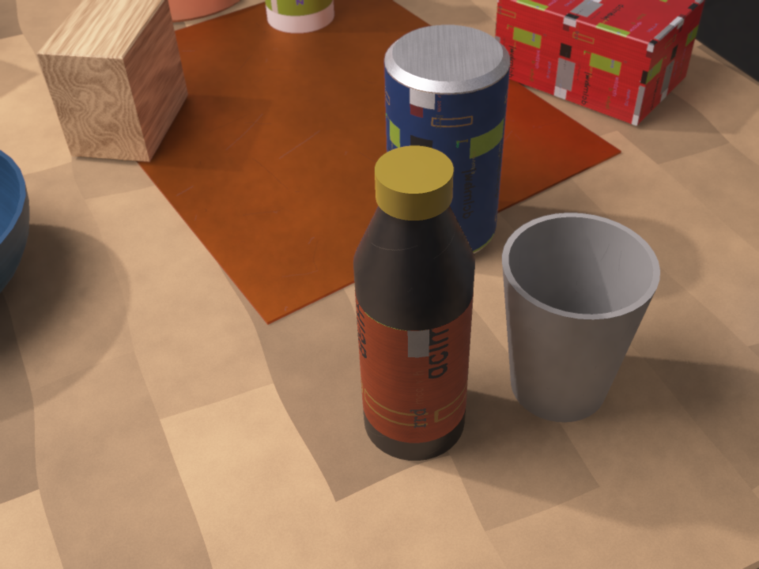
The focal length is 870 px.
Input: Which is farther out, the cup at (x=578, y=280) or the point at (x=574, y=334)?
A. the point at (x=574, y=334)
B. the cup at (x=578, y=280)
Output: B
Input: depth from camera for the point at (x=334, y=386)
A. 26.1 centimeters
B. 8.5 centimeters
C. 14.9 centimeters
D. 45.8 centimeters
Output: D
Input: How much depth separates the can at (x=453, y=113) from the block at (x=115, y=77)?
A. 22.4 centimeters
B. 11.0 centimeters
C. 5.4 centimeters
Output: B
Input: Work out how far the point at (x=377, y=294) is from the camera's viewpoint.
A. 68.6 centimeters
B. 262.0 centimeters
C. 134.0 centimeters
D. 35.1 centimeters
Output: D
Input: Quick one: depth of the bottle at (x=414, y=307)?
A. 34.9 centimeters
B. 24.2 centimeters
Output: A
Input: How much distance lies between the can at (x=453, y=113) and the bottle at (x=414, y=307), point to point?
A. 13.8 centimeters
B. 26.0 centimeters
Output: A
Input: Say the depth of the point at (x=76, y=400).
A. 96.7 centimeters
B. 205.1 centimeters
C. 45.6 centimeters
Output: C
